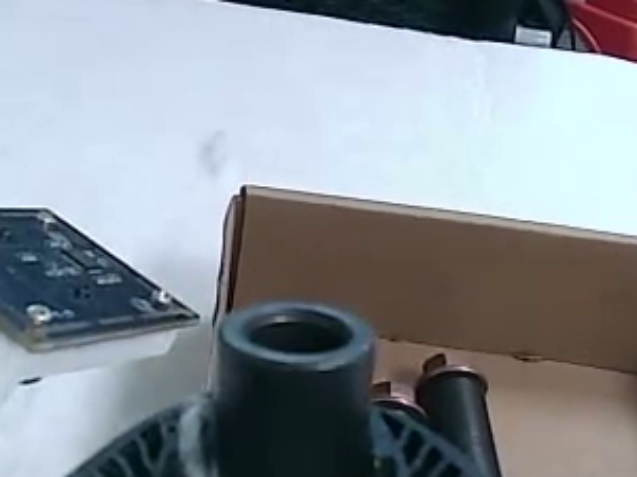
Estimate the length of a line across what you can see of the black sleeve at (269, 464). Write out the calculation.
Actual size ≈ 2.4 cm
Endpoints: (183, 464), (374, 464)
Size in pixels = 374 − 183 = 191 px
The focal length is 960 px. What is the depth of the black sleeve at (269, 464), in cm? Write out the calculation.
Distance = focal length × actual size / size in pixels = 960 × 2.4 / 191 = 12.1 cm
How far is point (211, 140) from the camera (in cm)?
37.4
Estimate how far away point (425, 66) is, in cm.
44.3
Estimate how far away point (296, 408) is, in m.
0.111
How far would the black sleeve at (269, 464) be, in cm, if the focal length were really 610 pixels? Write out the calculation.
Distance = focal length × actual size / size in pixels = 610 × 2.4 / 191 = 7.7 cm
